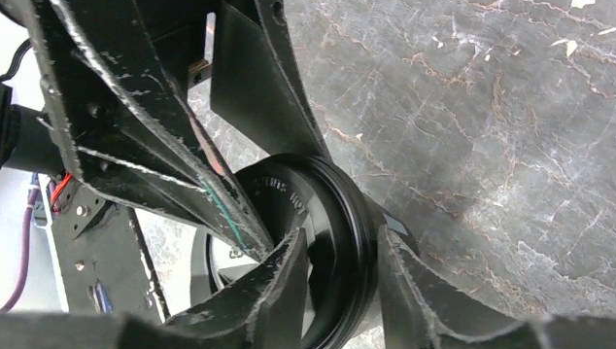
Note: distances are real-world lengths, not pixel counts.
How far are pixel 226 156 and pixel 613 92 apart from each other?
0.861 feet

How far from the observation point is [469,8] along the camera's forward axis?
0.246 m

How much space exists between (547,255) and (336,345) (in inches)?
4.56

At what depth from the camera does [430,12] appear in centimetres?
26.1

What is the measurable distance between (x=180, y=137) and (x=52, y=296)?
40.4 centimetres

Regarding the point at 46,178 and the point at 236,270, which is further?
the point at 46,178

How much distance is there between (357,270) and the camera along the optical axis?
14.9 centimetres

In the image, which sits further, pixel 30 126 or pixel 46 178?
pixel 46 178

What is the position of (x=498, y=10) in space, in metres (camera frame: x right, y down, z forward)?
(0.110, -0.095, 0.235)

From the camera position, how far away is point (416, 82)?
257mm

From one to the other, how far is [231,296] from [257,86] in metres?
0.118

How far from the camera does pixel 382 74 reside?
0.273 meters

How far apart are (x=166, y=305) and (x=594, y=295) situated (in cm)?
30.7

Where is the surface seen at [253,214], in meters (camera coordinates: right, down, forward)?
(-0.020, 0.015, 0.161)

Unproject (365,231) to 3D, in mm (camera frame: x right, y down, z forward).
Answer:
(21, 21, 152)

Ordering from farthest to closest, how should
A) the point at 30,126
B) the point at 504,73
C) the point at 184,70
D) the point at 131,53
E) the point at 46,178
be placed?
the point at 46,178 → the point at 30,126 → the point at 504,73 → the point at 184,70 → the point at 131,53

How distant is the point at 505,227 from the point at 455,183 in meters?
0.037

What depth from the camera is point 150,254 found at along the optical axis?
377mm

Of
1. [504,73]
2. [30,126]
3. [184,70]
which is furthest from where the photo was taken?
[30,126]

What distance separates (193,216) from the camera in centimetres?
17.6

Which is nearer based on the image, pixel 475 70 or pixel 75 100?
pixel 75 100

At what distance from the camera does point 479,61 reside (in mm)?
235

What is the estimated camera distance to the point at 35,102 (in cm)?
56.6
